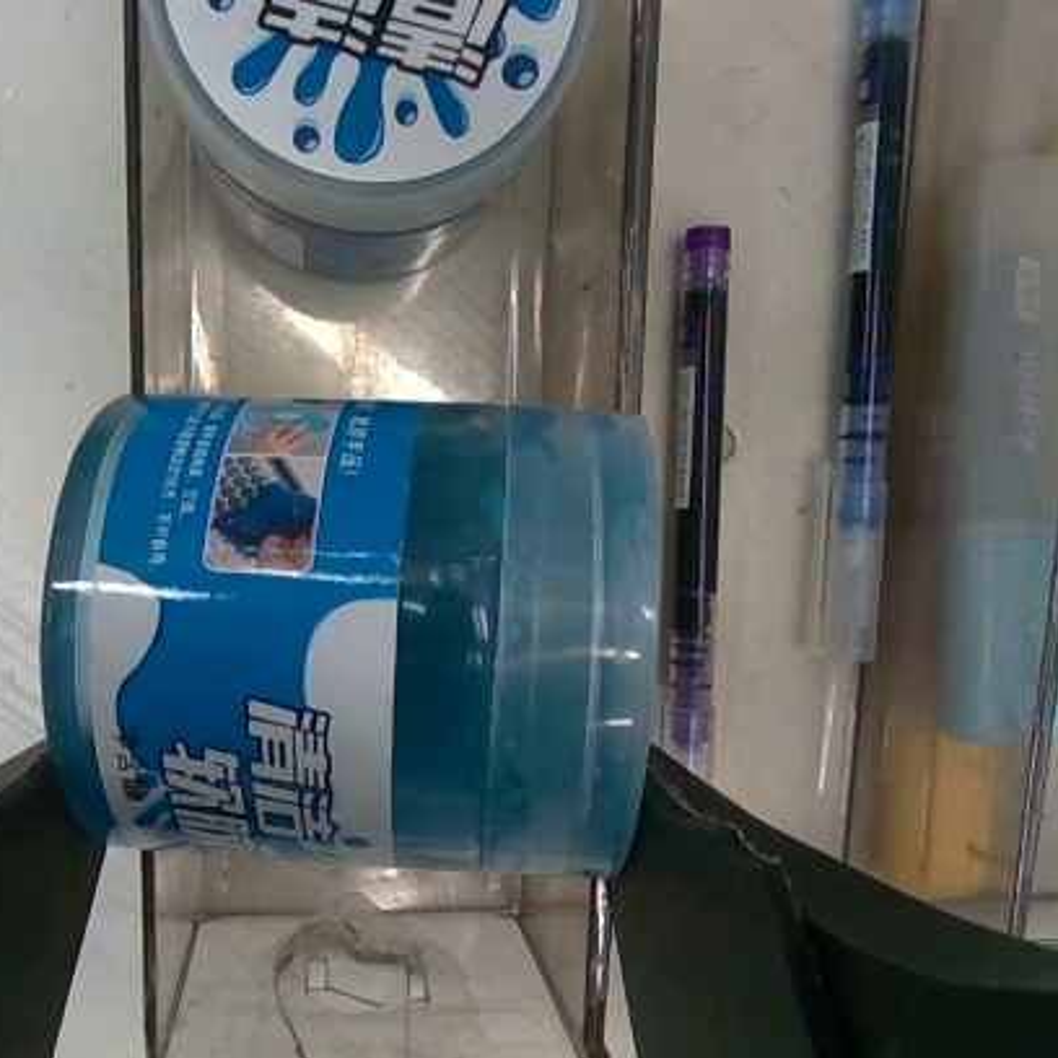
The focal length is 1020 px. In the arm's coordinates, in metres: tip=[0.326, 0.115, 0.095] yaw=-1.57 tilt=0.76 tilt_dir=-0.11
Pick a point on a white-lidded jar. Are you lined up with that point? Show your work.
White-lidded jar: at (364, 105)
Going straight down, the gripper lands at: (354, 750)
Error right in the picture ≈ 0.001 m
Error up in the picture ≈ 0.091 m
Picture right, in the arm's axes = (cos(yaw), sin(yaw)) = (cos(-1.57), sin(-1.57)) = (0.001, -1.000)
Picture up, in the arm's axes = (-sin(yaw), cos(yaw)) = (1.000, 0.001)
Move = error right × picture right + error up × picture up = 0.001 × (0.001, -1.000) + 0.091 × (1.000, 0.001) = (0.091, -0.001) m
Goal = tip + move = (0.326, 0.115) + (0.091, -0.001) = (0.417, 0.114) m
Distance to move = √(0.091² + (-0.001)²) = 0.091 m
Lined up (within 0.02 m)? 0.091 ≥ 0.02, so no
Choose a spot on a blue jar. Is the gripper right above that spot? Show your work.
Blue jar: at (346, 636)
Going straight down, the gripper lands at: (354, 750)
Error right in the picture ≈ -0.003 m
Error up in the picture ≈ 0.022 m
Picture right, in the arm's axes = (cos(yaw), sin(yaw)) = (cos(-1.57), sin(-1.57)) = (0.001, -1.000)
Picture up, in the arm's axes = (-sin(yaw), cos(yaw)) = (1.000, 0.001)
Move = error right × picture right + error up × picture up = -0.003 × (0.001, -1.000) + 0.022 × (1.000, 0.001) = (0.022, 0.003) m
Goal = tip + move = (0.326, 0.115) + (0.022, 0.003) = (0.348, 0.118) m
Distance to move = √(0.022² + 0.003²) = 0.022 m
Lined up (within 0.02 m)? 0.022 ≥ 0.02, so no
